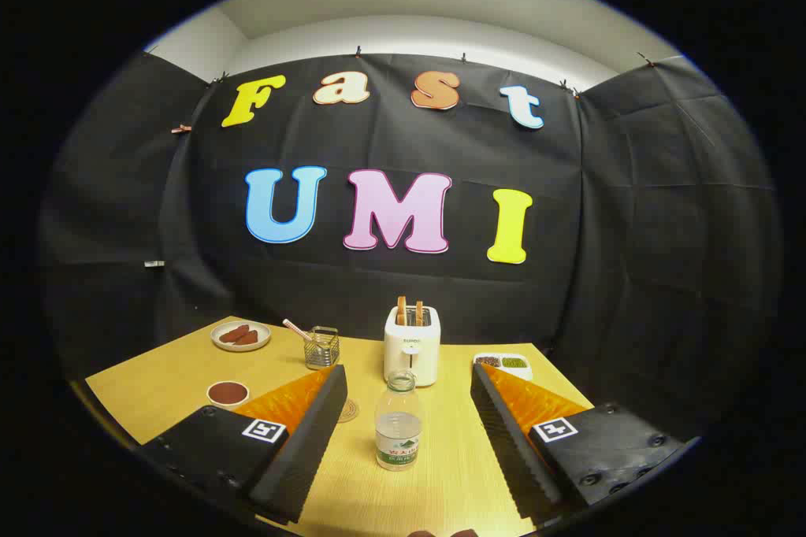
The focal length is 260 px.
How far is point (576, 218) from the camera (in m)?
0.883
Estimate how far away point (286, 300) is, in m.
0.866
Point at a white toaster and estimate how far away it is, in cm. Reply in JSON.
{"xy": [410, 342], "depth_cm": 51.2}
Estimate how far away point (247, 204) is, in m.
0.824
